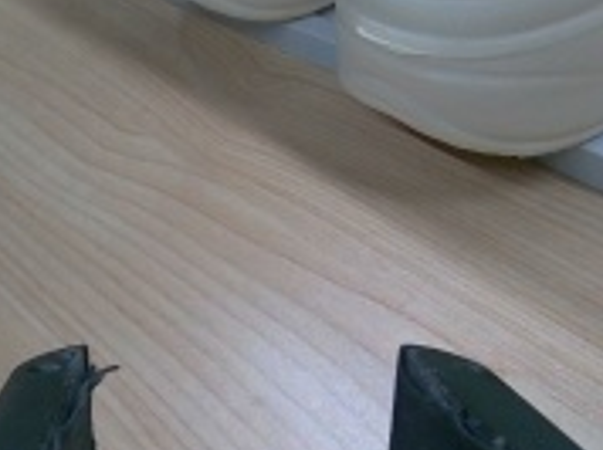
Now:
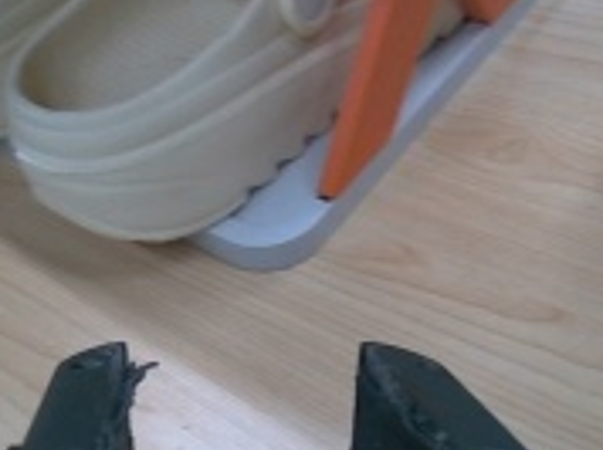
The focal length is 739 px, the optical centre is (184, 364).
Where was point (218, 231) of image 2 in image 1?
[597, 148]
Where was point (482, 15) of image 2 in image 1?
out of view
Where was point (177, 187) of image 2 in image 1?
[573, 85]
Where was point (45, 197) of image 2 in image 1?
[375, 91]
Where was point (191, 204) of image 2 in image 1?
[580, 109]
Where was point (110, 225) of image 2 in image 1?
[465, 130]
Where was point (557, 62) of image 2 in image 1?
out of view
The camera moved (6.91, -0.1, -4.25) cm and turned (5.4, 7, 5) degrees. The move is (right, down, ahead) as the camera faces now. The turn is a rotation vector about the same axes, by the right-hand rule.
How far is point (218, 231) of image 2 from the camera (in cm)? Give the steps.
Match in image 1: (597, 148)
Lens distortion: small
Corrected for the turn = (597, 148) rotated by (-5.4, -7, -5) degrees = (462, 203)
Parallax in x = 462 - 218 = 244 px
Pixels from centre = 462 - 184 = 278 px
Depth = (focal length * move right - pixels from centre * move ahead) / parallax = (739 * 6.91 - 278 * (-4.25)) / 244 = (5106.49 - (-1181.5)) / 244 = 6287.99 / 244 = 25.8 cm
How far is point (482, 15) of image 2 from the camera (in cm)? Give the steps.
Match in image 1: out of view, so can't triangulate
Depth by eye: about 27.8 cm
